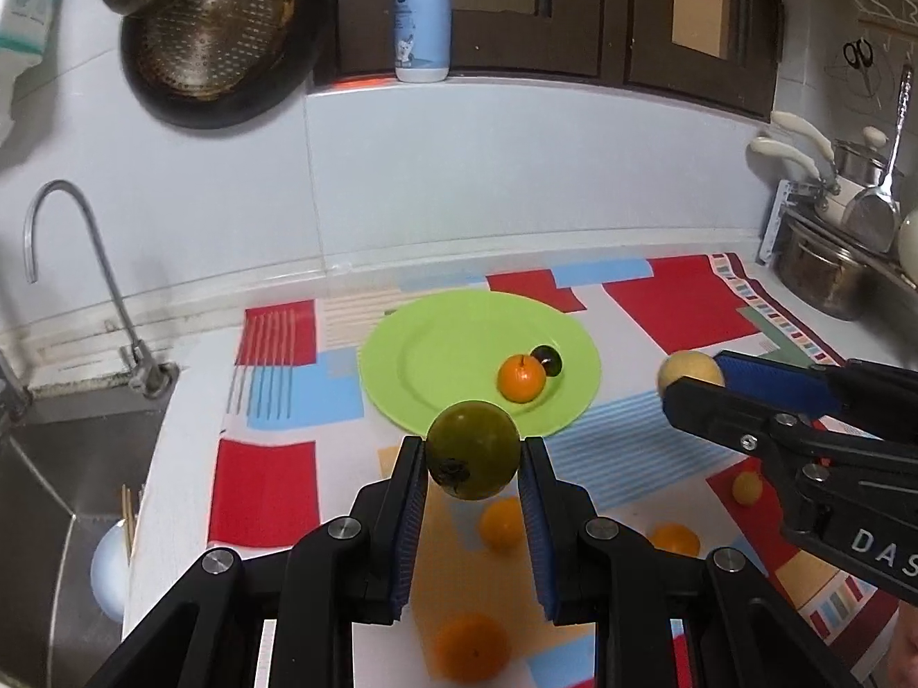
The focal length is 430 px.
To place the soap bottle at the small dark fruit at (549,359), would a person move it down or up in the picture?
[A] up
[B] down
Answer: B
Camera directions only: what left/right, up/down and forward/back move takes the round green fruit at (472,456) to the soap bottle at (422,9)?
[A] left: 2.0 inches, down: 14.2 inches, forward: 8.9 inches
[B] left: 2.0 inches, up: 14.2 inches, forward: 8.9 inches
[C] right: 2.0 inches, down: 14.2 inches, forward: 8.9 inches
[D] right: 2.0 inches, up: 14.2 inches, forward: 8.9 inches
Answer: B
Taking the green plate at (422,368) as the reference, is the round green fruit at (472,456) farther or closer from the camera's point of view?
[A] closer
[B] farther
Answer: A
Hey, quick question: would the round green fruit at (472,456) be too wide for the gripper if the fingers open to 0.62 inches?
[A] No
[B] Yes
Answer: B
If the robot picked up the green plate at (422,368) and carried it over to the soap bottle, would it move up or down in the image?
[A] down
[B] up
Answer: B
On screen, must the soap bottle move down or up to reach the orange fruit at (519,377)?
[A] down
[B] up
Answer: A
